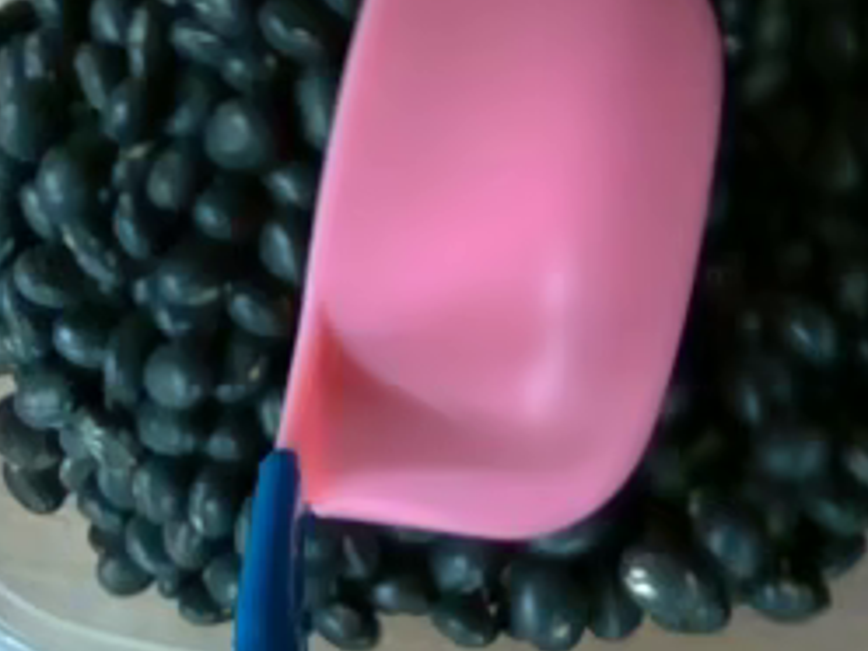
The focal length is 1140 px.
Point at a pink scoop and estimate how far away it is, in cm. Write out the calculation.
Location: (533, 82)
Edges: (324, 188), (695, 260)
Span in pixels = √((695 − 324)² + (260 − 188)²) = 378 px
Physical span ≈ 4.0 cm
Depth = focal length × physical span / span in pixels = 1140 × 4.0 / 378 = 12.1 cm
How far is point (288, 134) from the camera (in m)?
0.139
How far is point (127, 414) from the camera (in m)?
0.155
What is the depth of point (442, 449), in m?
0.125
